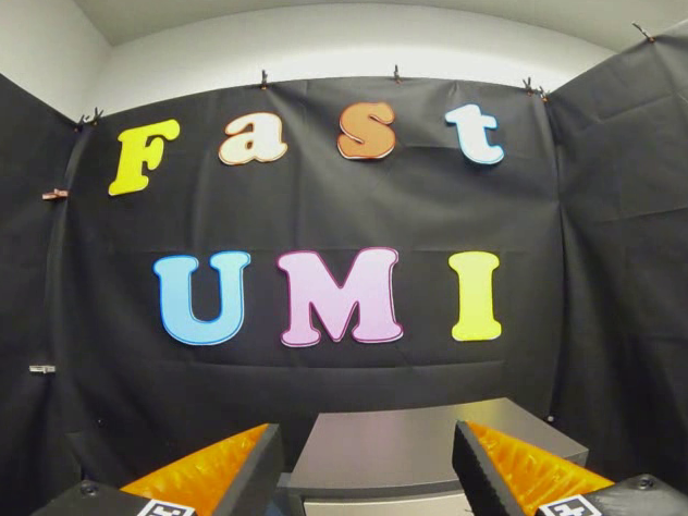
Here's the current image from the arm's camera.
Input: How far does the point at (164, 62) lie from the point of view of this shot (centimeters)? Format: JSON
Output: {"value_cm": 132.7}
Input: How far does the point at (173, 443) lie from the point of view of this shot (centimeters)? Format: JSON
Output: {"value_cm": 93.2}
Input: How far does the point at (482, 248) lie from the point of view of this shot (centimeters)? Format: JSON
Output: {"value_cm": 105.9}
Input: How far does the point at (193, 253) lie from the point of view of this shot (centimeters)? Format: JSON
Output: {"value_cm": 106.2}
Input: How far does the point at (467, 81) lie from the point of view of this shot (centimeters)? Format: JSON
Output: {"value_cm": 123.4}
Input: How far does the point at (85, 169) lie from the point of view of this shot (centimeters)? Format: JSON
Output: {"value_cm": 115.6}
